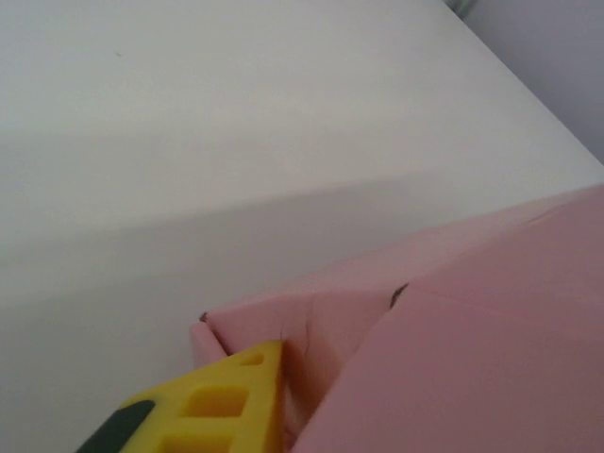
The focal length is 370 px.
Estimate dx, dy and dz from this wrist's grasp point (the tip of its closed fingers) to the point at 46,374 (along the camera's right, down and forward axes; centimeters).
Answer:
(-9.6, 2.1, 4.4)

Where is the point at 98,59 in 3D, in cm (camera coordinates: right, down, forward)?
(-13.0, -10.8, 23.8)

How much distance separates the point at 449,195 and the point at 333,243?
14.5 cm

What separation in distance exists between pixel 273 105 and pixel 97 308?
7.79 inches

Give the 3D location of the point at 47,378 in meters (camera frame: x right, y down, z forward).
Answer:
(-0.093, 0.057, 0.136)

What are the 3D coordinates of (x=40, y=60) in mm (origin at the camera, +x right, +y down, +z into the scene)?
(-154, -99, 218)

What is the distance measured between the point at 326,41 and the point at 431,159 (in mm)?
162

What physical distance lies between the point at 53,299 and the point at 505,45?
0.719 meters

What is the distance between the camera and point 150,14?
0.933ft

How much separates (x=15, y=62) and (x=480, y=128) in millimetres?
426

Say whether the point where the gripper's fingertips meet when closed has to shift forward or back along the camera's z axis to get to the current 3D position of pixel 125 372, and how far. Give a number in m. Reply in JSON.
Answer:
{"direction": "forward", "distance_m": 0.054}

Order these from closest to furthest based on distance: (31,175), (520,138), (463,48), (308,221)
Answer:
(31,175) → (308,221) → (520,138) → (463,48)

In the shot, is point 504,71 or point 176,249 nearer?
point 176,249

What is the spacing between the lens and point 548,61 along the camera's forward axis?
56.3 centimetres

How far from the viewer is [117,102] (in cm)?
22.6

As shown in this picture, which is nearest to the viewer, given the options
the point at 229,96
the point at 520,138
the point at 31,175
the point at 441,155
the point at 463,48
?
the point at 31,175

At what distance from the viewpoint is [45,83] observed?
8.31 inches

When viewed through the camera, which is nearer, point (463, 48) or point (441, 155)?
point (441, 155)

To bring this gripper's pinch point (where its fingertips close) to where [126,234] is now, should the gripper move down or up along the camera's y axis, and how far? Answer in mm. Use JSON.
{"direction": "up", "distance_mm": 31}

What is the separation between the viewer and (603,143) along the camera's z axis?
20.70 inches

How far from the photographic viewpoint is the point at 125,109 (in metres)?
0.226

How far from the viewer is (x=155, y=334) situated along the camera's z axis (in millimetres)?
160

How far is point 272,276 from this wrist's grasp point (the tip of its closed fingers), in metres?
0.111

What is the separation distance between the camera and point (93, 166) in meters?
0.194

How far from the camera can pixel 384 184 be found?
0.294 meters

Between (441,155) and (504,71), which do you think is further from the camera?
(504,71)

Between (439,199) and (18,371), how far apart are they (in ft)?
0.968
